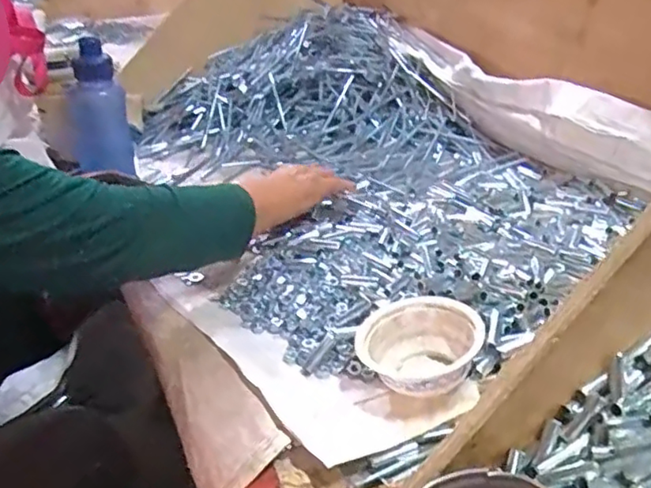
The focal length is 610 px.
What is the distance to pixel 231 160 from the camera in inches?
40.44

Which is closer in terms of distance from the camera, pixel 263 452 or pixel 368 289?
pixel 263 452

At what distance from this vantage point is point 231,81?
112.3 centimetres

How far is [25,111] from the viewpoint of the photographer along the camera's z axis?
0.98 m

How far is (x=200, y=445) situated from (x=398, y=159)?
1.982 ft

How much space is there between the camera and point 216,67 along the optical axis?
113.6 cm

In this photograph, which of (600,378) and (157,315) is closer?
(600,378)

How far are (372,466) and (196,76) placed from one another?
88.7cm

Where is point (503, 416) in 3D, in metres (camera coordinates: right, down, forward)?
(0.130, 0.126, 0.441)

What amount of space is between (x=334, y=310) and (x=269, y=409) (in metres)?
0.15

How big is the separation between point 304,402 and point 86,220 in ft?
0.86

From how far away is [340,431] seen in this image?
1.686ft

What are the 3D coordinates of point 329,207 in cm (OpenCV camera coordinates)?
(0.5, -5.2, 86.0)

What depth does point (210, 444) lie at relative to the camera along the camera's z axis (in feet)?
1.81

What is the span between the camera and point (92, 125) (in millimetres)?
903

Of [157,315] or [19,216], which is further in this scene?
[157,315]

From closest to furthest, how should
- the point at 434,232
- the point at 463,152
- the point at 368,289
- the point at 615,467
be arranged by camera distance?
the point at 615,467 → the point at 368,289 → the point at 434,232 → the point at 463,152

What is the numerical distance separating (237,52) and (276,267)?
0.60m

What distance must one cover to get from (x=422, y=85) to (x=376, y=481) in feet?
2.53

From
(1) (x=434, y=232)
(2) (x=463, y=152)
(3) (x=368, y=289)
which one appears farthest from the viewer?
(2) (x=463, y=152)

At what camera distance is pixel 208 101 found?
1.11m

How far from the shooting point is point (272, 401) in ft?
1.78

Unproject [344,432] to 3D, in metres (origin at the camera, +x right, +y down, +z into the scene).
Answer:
(0.016, 0.159, 0.513)
